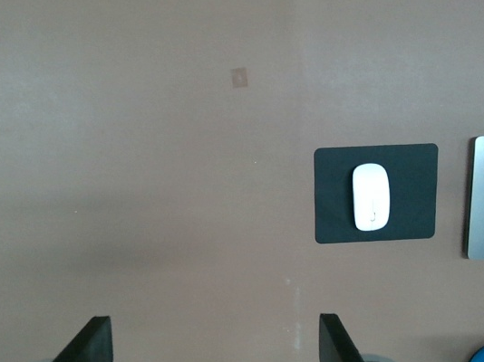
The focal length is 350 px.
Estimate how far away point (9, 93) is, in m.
0.547
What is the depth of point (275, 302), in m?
0.615
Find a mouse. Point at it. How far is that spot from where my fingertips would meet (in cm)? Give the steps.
Where the fingertips would meet: pixel (217, 321), depth: about 16.4 cm
Mouse: pixel (371, 197), depth: about 57.0 cm
Forward = object depth - fingertip depth = 57.0 - 16.4 = 40.6 cm
Right of the fingertips: about 22.5 cm
Down from the fingertips: about -4.7 cm
Straight-line distance = sqrt(forward^2 + right^2 + down^2) = sqrt(40.6^2 + 22.5^2 + (-4.7)^2) = 46.7 cm
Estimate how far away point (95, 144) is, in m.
0.562
